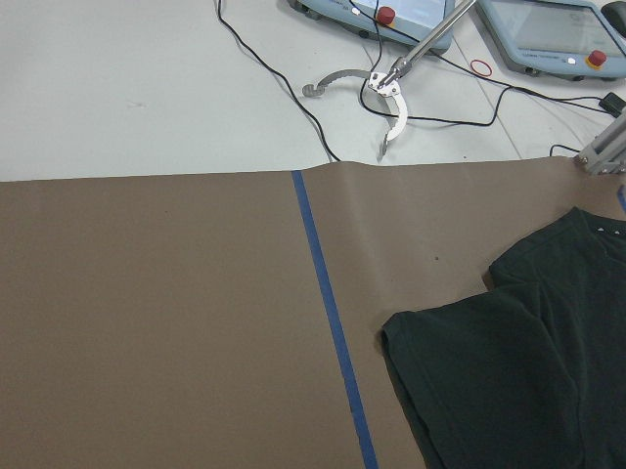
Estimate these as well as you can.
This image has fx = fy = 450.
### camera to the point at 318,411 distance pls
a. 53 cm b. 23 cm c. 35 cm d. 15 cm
c

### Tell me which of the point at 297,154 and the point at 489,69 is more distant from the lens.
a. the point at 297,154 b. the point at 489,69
b

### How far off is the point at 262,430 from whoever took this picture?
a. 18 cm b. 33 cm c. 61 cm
b

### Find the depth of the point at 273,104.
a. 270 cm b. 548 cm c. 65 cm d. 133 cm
c

